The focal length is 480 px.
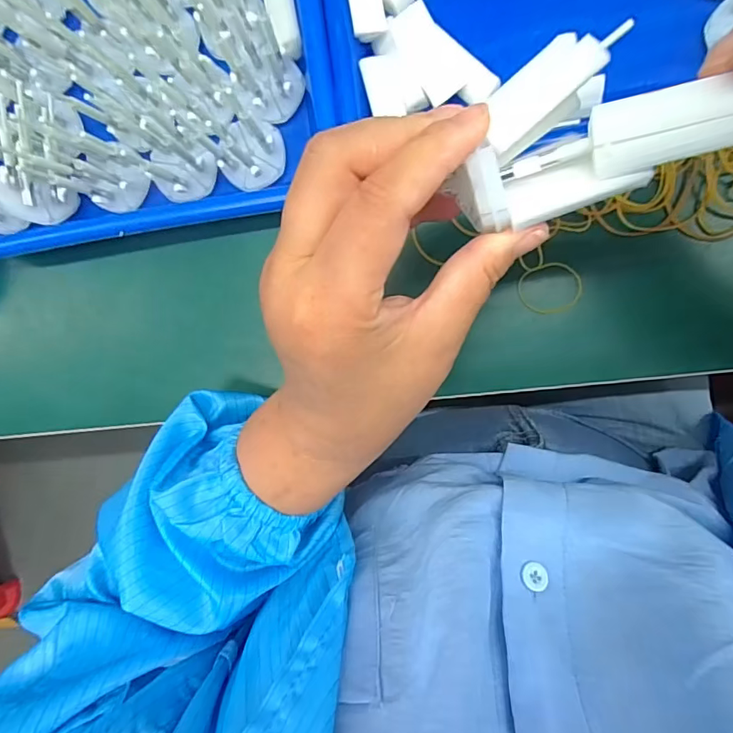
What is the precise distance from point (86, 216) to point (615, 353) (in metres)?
0.372

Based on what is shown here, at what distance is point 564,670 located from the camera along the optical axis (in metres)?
0.188

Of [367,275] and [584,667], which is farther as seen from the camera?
[584,667]

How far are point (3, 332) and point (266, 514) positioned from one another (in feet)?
0.757

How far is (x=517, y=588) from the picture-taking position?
206 millimetres

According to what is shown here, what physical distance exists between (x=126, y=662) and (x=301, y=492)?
0.103 metres

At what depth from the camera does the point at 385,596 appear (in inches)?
8.37

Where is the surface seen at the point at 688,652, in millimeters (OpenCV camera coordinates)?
(125, 111, 179)

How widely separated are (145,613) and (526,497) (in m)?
0.188

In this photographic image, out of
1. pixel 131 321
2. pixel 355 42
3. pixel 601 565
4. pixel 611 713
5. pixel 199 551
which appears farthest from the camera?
pixel 131 321

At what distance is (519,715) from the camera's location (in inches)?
6.71

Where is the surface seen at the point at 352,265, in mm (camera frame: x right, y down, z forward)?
(-4, -30, 147)

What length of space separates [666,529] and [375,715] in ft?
0.513

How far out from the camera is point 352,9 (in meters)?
0.253

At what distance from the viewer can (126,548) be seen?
23.4cm

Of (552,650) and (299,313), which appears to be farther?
(552,650)

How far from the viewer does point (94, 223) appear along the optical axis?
0.956ft

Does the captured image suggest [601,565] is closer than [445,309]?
No

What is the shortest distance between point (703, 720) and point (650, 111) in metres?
0.200

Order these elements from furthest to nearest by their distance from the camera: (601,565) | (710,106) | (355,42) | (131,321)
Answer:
(131,321) → (355,42) → (601,565) → (710,106)

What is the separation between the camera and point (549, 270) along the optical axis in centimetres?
27.6

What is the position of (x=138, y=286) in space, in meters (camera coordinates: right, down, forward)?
(-0.146, -0.051, 0.318)

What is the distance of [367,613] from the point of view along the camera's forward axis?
8.11 inches
